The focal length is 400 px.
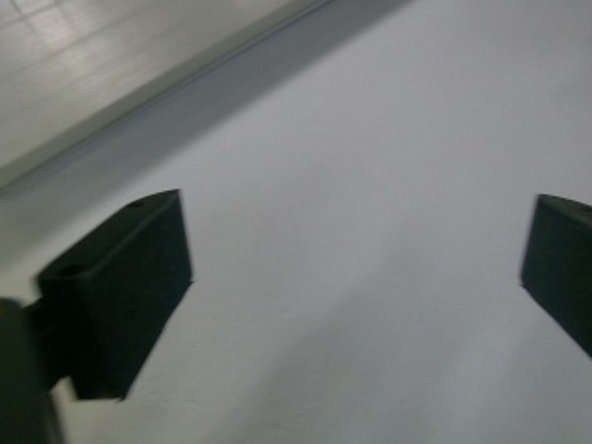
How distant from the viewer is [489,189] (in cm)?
18.3

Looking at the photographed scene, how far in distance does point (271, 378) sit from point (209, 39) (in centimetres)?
19.5

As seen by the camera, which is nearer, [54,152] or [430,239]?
[430,239]

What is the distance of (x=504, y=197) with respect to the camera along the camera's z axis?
0.180 meters

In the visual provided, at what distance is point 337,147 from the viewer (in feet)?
0.677

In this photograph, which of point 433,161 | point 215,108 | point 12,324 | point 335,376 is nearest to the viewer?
point 12,324

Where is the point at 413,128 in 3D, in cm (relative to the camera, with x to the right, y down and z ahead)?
(6.2, -5.0, 20.9)

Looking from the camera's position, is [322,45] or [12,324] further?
[322,45]

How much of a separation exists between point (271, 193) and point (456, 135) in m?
0.100

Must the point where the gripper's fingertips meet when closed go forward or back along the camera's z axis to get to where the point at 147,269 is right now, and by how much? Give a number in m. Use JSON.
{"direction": "back", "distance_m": 0.025}

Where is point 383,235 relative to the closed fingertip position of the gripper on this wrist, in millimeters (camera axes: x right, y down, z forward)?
(20, 4, 65)

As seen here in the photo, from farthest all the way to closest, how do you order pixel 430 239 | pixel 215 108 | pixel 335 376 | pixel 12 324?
pixel 215 108
pixel 430 239
pixel 335 376
pixel 12 324

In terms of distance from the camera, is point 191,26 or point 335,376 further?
point 191,26

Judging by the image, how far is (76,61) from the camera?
0.243 m

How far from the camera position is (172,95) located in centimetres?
23.9

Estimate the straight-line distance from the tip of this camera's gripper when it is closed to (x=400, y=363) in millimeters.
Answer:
64

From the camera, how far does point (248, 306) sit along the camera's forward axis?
16.3 cm

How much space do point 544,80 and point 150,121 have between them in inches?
8.88

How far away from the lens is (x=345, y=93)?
22.8 cm

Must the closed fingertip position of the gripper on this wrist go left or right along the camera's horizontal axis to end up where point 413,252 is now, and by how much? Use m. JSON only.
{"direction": "right", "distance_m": 0.031}

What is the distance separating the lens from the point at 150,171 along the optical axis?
0.684 ft

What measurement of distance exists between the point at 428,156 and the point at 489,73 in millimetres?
79

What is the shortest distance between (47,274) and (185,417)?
93mm

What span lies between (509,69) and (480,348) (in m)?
0.172

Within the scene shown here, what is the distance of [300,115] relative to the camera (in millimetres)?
221

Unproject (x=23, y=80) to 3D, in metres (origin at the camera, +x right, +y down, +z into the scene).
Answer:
(-0.152, -0.079, 0.236)

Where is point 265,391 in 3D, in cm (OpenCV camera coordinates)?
(-1.1, 6.1, 14.5)
